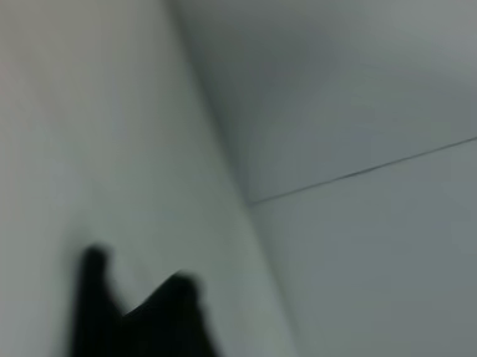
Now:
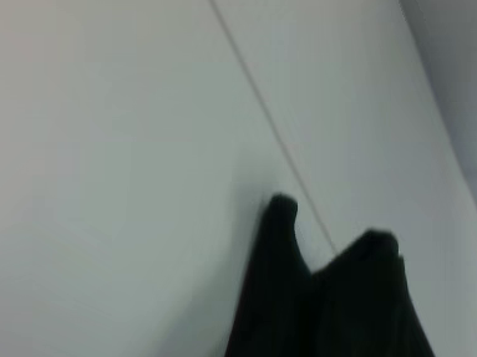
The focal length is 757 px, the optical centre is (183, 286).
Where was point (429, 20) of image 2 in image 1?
[212, 66]
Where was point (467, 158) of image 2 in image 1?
[248, 190]
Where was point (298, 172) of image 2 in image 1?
[101, 183]
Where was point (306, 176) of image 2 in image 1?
[108, 187]
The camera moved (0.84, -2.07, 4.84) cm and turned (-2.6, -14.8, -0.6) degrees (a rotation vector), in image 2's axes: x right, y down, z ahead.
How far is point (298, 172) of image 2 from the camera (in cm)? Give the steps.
Same point in image 1: (101, 183)
Lens distortion: small
Without the rotation = (101, 183) rotated by (2.6, 14.8, 0.6) degrees = (299, 147)
Shift in y = 147 − 172 = -25 px
Pixels from centre = 147 − 286 = -139 px
Depth = (focal length × move down − pixels from centre × move ahead) ÷ shift = (757 × (-2.07) − (-139) × 4.84) ÷ (-25) = (-1566.99 − (-672.76)) ÷ (-25) = -894.23 ÷ (-25) = 35.8 cm
